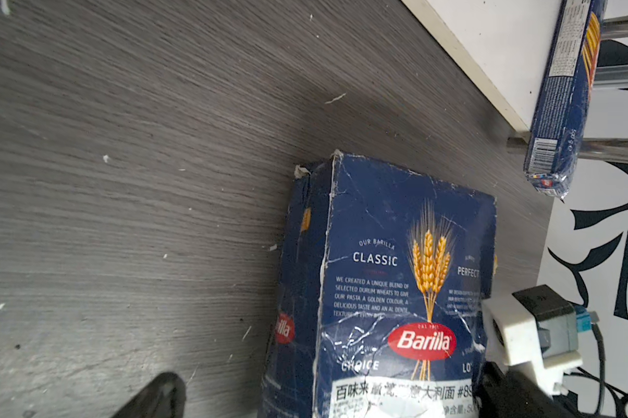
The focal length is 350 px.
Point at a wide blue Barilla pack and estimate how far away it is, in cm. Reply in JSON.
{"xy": [388, 243], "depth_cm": 20.6}
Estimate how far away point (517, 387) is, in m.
0.085
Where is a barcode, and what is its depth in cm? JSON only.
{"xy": [544, 146], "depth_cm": 39.3}
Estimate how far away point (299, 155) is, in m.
0.256
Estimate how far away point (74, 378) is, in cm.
17.4
